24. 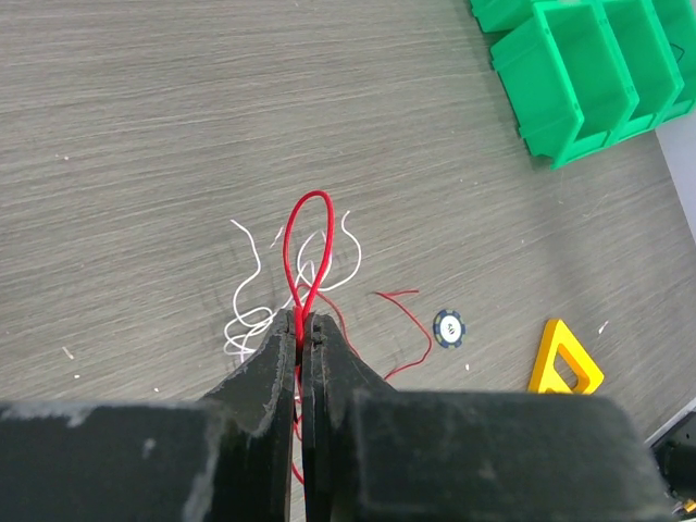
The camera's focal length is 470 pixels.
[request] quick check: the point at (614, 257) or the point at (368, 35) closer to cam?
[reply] The point at (368, 35)
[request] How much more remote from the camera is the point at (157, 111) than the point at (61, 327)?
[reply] 6.1 cm
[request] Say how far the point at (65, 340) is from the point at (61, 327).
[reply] 1.0 cm
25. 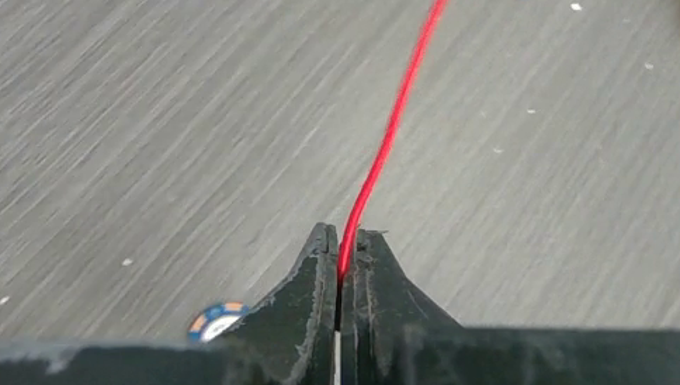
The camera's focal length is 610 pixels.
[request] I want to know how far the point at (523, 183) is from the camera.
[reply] 35.2 cm
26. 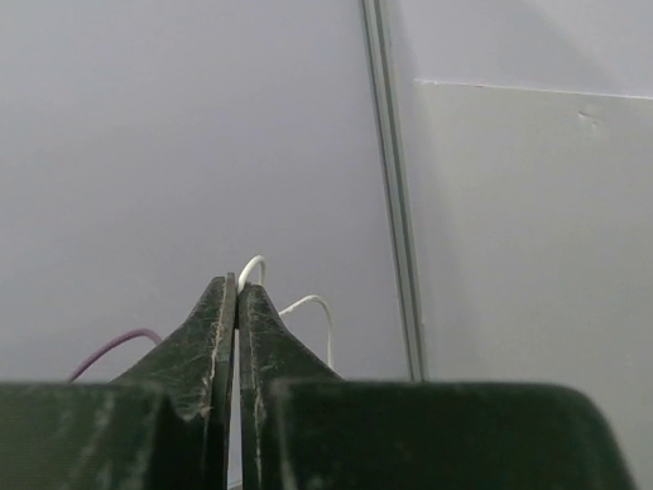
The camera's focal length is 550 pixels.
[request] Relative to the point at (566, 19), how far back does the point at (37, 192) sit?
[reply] 13.8 cm
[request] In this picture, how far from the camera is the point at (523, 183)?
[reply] 71.2 cm
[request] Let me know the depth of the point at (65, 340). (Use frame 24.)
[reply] 31.9 cm
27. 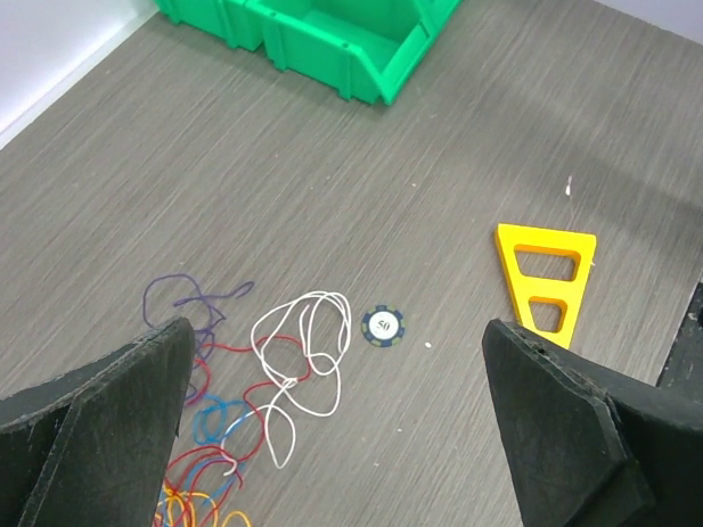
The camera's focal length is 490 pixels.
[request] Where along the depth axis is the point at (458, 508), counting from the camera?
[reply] 40.0 cm
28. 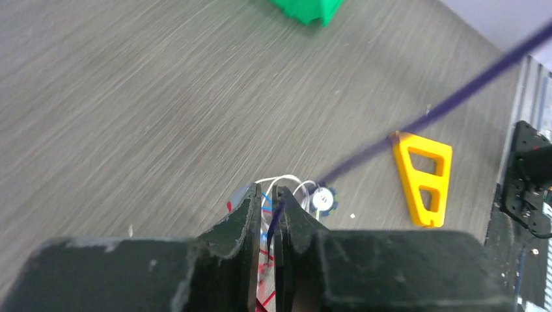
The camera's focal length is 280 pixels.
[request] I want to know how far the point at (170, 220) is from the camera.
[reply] 27.4 cm
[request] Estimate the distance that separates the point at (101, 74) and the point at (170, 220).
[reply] 17.6 cm
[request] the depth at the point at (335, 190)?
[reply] 34.3 cm
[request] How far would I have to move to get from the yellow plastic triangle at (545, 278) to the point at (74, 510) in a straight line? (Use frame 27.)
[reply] 45.0 cm
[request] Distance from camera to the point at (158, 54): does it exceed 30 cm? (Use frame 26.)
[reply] Yes
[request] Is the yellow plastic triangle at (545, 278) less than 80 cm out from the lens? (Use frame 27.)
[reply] Yes
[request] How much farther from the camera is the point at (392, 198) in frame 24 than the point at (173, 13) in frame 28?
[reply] 12.8 cm
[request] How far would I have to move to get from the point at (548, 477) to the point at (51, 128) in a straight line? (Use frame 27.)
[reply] 63.3 cm
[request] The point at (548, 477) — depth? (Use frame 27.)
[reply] 10.2 cm
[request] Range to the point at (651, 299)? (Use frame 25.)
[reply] 35.9 cm
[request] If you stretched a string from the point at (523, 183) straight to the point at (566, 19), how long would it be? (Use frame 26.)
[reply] 19.8 cm
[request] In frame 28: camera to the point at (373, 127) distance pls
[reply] 39.7 cm
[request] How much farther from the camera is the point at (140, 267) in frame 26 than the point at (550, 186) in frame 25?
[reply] 46.9 cm
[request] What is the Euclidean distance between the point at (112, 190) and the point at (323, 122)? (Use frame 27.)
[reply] 24.1 cm
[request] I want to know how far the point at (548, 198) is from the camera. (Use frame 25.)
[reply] 35.4 cm
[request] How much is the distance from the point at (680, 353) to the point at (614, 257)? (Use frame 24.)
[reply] 17.9 cm
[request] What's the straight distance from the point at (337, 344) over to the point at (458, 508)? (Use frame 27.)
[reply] 17.1 cm
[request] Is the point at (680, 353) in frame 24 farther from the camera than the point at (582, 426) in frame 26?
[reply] Yes
